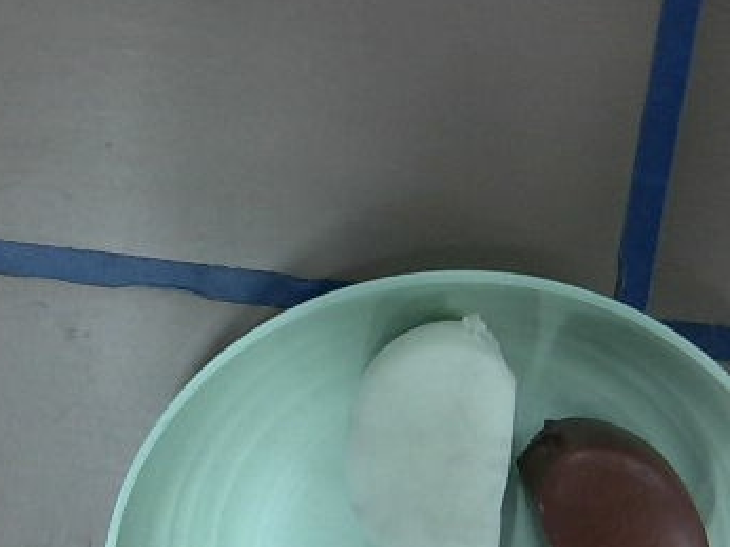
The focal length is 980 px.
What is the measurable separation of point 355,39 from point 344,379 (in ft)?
0.305

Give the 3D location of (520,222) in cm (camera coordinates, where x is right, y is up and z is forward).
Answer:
(4.3, 1.4, 27.4)

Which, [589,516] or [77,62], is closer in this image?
[589,516]

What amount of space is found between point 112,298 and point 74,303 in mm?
11

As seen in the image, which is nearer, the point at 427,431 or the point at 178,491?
the point at 427,431

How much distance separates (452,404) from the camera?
0.810 ft

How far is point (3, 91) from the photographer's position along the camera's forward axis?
0.272 meters

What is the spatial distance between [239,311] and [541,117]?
0.328ft

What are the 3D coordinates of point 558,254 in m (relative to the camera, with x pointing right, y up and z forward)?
(0.054, 0.005, 0.275)

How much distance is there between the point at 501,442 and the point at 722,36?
0.122 m

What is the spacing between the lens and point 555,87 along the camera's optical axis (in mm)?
267

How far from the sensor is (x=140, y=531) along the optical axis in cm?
27.1

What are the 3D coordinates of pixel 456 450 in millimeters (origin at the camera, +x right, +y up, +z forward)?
(23, -45, 244)

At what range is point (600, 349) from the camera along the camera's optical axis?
267 mm

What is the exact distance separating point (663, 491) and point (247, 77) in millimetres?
155

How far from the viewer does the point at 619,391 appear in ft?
0.901

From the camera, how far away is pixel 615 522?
9.72 inches

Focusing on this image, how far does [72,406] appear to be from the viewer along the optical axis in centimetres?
28.8

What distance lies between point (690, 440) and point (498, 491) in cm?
6.4

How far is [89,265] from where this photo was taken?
28.0 cm
